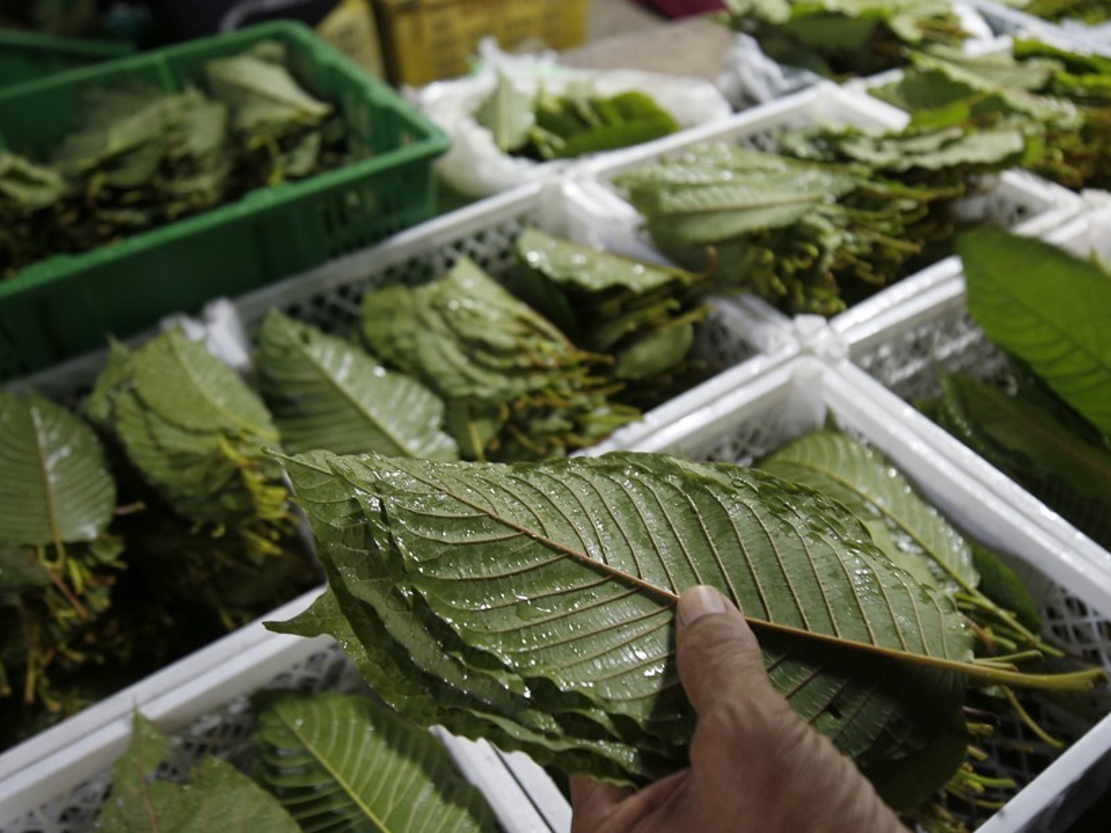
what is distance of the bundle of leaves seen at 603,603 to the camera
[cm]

around 29.7 centimeters

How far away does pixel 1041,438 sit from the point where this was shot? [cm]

around 46.3 centimeters

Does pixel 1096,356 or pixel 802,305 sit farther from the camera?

pixel 802,305

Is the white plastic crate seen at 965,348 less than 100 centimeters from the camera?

yes

